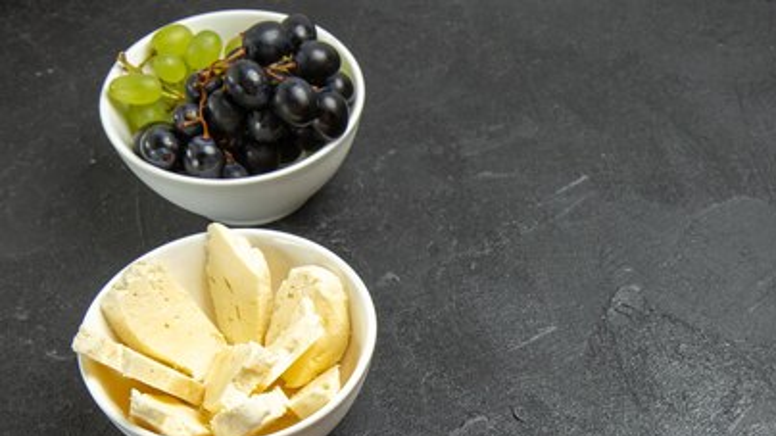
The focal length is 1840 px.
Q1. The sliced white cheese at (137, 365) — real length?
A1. 59 millimeters

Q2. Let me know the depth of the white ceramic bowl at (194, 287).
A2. 826 millimeters

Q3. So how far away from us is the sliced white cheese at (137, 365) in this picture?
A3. 768 millimeters

